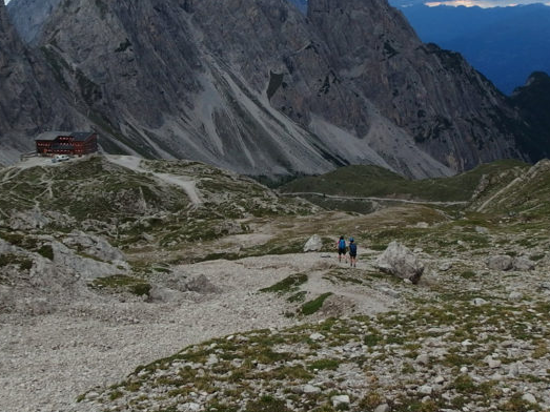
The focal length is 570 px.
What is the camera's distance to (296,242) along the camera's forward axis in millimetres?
74739

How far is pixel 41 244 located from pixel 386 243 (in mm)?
32891

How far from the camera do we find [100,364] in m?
26.7

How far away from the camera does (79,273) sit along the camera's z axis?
148ft

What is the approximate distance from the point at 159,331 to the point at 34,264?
14849 mm

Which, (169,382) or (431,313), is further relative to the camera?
(431,313)

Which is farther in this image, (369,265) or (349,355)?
(369,265)

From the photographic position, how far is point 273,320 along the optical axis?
106 feet

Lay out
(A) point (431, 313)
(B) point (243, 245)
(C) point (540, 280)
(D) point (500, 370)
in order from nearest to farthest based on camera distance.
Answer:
(D) point (500, 370), (A) point (431, 313), (C) point (540, 280), (B) point (243, 245)

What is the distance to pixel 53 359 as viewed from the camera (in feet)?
94.9

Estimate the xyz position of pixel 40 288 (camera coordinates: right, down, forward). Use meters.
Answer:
(-15.21, 5.28, 40.54)

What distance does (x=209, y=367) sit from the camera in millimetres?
22839

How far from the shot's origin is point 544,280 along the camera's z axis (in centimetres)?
3627

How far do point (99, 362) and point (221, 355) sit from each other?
20.7ft

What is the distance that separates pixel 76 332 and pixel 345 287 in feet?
51.1

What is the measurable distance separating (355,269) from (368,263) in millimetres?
5110

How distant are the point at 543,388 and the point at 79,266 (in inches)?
1449

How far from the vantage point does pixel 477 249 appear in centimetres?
4977

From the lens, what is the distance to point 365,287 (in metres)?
37.1

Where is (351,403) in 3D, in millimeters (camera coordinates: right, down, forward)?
(2474, 6108, 18448)

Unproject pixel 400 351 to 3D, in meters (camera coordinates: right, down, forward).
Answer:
(4.96, 5.66, 22.67)

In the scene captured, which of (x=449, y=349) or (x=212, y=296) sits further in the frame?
(x=212, y=296)

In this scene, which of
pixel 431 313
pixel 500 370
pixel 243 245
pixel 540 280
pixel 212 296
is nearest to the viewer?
pixel 500 370
